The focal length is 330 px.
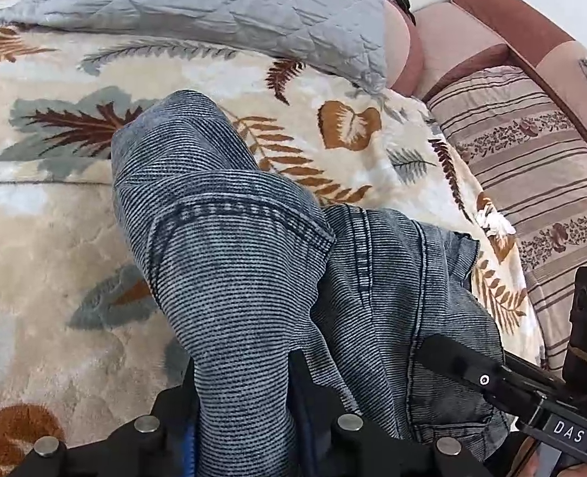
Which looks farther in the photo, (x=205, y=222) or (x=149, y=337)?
(x=149, y=337)

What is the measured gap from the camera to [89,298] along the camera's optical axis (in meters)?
0.148

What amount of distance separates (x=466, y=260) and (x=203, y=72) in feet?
1.129

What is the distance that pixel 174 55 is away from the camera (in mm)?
349

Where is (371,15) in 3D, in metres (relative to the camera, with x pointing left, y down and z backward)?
(-0.158, -0.413, -0.504)

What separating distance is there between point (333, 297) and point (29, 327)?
15.2 cm

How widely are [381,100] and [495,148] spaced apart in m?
0.287

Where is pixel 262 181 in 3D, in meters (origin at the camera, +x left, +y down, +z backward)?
(0.011, -0.021, -0.120)

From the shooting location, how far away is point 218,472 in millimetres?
73

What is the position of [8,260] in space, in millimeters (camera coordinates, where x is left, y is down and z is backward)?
(152, 8, -130)

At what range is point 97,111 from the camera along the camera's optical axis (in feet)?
0.764

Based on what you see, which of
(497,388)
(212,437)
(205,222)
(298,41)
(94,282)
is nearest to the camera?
(212,437)

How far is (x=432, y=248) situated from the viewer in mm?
177

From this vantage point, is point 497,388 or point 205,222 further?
point 497,388

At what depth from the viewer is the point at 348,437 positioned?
0.241ft

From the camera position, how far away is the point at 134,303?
16.1cm

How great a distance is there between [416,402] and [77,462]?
0.173 meters

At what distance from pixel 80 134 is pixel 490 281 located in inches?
20.39

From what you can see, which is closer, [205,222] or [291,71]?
[205,222]

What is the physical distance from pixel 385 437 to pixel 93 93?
32.6 centimetres

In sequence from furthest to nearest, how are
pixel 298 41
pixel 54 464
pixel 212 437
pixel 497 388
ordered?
pixel 298 41, pixel 497 388, pixel 212 437, pixel 54 464

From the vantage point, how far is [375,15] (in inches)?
20.07

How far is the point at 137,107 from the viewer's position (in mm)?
260
